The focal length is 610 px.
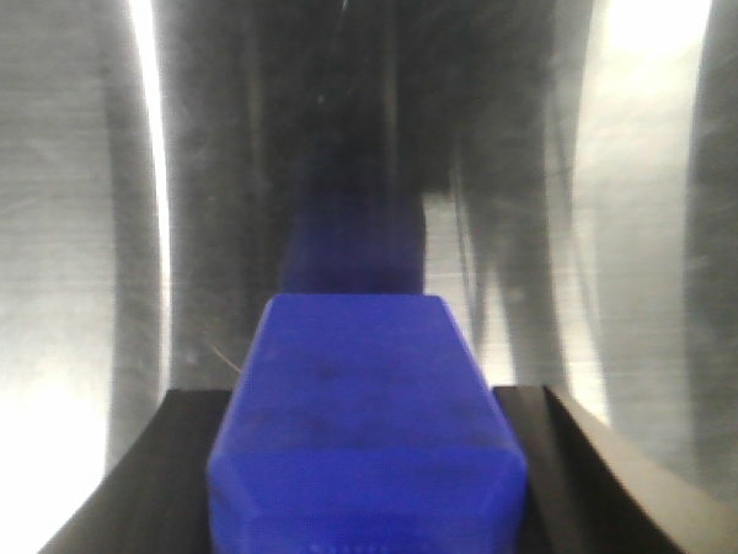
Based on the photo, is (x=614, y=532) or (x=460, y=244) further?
(x=460, y=244)

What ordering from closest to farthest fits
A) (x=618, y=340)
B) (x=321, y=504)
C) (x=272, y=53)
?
(x=321, y=504) < (x=272, y=53) < (x=618, y=340)

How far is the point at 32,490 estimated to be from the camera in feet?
0.578

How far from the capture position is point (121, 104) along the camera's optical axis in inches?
6.03

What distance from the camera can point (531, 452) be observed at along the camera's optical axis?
8.8 centimetres

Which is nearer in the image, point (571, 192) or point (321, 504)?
point (321, 504)

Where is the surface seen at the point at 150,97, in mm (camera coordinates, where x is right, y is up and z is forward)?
(-55, 45, 153)

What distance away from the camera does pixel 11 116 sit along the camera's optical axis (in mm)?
153

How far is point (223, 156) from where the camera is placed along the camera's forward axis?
6.18 inches

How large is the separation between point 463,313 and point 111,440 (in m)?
0.106

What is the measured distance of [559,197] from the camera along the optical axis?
0.536ft

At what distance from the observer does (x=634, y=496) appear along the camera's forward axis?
7.4cm

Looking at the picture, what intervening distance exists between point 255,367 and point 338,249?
0.073m

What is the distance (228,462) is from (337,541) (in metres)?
0.016

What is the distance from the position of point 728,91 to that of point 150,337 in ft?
0.545

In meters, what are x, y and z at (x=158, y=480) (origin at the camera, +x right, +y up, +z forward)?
(-0.028, -0.027, 0.082)

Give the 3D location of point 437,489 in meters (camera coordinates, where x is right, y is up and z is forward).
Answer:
(0.008, -0.025, 0.074)

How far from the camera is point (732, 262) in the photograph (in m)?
0.169

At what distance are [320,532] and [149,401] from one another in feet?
0.381

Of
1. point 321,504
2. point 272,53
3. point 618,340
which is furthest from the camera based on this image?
point 618,340

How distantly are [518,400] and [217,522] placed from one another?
0.052m

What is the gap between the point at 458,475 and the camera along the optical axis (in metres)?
0.075

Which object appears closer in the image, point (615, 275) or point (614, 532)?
point (614, 532)
